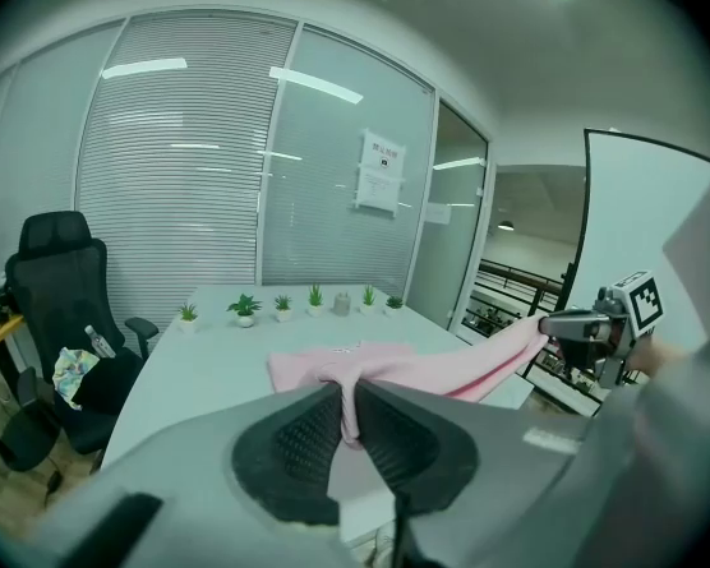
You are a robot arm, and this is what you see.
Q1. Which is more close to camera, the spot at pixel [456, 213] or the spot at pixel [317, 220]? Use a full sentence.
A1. Looking at the spot at pixel [456, 213] and the spot at pixel [317, 220], the camera sits closer to the spot at pixel [317, 220].

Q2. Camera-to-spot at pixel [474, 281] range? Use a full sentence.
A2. The depth at the spot at pixel [474, 281] is 203.7 centimeters.

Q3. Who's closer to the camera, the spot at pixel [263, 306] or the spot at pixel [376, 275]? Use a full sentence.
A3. Measured from the camera, the closer of the spot at pixel [263, 306] and the spot at pixel [376, 275] is the spot at pixel [263, 306].

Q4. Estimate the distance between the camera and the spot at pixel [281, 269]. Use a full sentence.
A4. Seen from the camera, the spot at pixel [281, 269] lies at a depth of 104.3 centimeters.

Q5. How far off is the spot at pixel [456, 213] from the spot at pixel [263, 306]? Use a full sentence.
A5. Between the spot at pixel [263, 306] and the spot at pixel [456, 213], the distance is 195.2 centimeters.

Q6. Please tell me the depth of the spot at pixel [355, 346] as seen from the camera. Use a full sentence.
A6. Relative to the camera, the spot at pixel [355, 346] sits at a depth of 56.8 centimeters.

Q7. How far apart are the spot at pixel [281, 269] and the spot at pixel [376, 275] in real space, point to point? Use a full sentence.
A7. The direct distance between the spot at pixel [281, 269] and the spot at pixel [376, 275] works out to 65.5 centimeters.

